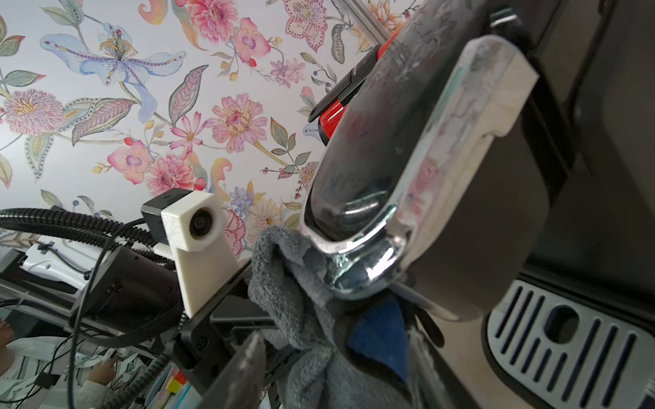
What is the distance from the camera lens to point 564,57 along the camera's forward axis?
0.101 m

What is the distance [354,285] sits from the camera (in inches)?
4.18

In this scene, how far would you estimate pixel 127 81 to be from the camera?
26.03 inches

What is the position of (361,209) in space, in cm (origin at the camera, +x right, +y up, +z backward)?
(1.3, -0.1, -10.8)

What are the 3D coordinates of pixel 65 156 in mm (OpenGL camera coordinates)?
(-587, 102, -643)

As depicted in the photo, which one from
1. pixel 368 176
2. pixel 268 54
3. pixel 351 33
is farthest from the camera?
pixel 351 33

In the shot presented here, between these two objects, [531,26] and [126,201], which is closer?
[531,26]

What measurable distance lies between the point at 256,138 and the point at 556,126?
0.754 m

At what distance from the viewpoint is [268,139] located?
0.802 metres

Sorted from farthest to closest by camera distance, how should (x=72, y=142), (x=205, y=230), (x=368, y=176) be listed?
(x=72, y=142), (x=205, y=230), (x=368, y=176)

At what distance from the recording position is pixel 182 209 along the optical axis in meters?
0.184

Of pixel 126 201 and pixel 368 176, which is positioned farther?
pixel 126 201

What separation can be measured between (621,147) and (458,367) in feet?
0.760

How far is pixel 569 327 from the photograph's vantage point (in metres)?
0.223

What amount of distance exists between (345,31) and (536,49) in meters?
0.852

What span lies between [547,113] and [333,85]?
0.801m

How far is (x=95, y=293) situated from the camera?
21.7 centimetres

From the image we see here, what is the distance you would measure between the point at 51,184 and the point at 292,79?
24.19 inches

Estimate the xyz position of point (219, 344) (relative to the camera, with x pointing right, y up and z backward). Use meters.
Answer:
(-0.071, -0.085, -0.192)

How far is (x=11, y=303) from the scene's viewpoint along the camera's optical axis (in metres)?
0.361

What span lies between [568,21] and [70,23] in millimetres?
879

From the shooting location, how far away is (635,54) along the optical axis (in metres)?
0.112

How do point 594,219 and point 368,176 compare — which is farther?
point 594,219
